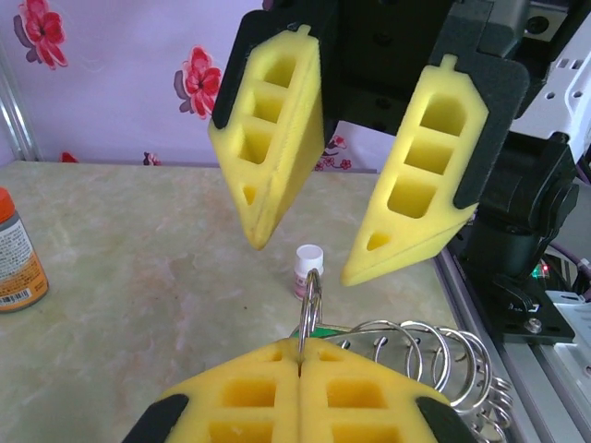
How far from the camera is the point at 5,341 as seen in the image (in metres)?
0.31

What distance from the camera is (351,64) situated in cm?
13.6

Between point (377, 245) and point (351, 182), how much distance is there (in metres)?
0.52

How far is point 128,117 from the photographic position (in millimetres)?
678

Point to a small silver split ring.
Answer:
(309,300)

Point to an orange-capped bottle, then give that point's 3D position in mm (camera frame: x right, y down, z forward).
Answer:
[14,263], at (-254, 38, 324)

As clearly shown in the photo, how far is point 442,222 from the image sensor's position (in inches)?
3.69

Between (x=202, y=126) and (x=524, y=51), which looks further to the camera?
(x=202, y=126)

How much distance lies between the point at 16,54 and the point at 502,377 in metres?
0.85

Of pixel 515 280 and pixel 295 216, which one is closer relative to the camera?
pixel 515 280

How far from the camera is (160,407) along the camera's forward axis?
0.06 metres

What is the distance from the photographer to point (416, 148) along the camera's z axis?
98mm

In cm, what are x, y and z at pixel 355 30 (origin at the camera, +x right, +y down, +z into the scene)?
(2.0, -6.4, 12.2)

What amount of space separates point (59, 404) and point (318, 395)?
0.28 meters

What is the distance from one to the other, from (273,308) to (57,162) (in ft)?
1.86

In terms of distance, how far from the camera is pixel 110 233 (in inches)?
18.21

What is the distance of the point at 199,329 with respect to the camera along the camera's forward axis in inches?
12.85

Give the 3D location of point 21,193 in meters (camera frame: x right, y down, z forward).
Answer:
(-0.427, -0.043, 0.559)

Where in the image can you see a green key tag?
[325, 327]

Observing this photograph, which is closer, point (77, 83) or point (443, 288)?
point (443, 288)

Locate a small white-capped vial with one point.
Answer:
[308,266]
